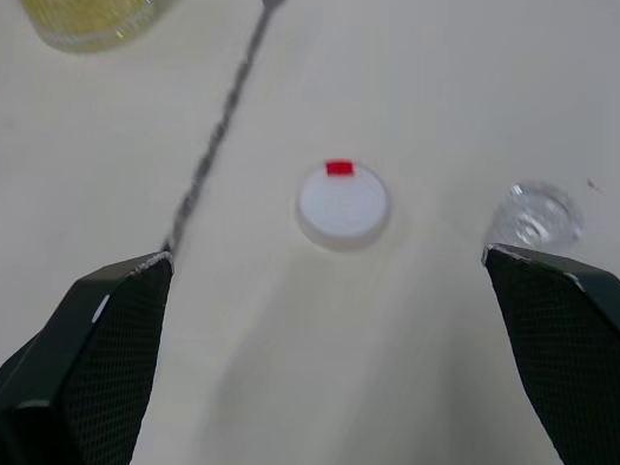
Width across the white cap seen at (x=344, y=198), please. roughly 40 mm
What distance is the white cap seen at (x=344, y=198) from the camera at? roughly 201 mm
